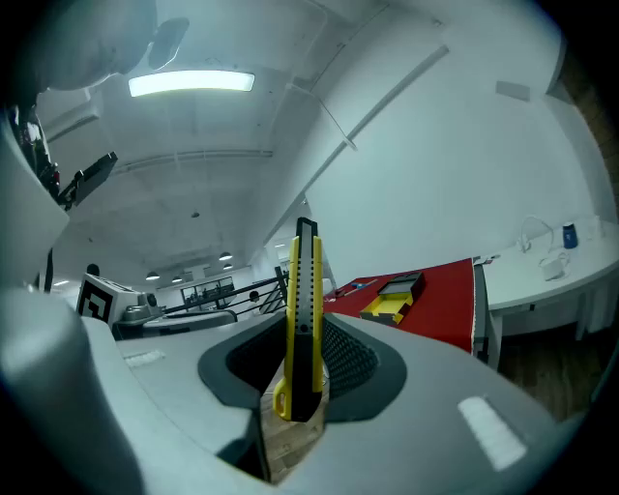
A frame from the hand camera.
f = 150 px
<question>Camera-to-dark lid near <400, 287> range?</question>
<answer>Maybe 0.716 m.</answer>
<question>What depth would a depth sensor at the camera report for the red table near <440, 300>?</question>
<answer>It's 0.499 m away.</answer>
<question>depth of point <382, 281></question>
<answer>It's about 1.127 m away.</answer>
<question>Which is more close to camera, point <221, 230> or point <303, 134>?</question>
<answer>Point <303, 134> is closer to the camera.</answer>
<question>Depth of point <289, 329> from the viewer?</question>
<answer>Around 0.100 m.</answer>
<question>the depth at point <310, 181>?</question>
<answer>Point <310, 181> sits about 1.953 m away.</answer>
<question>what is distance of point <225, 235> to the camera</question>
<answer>Roughly 5.393 m.</answer>
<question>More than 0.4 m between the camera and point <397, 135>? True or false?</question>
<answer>True</answer>
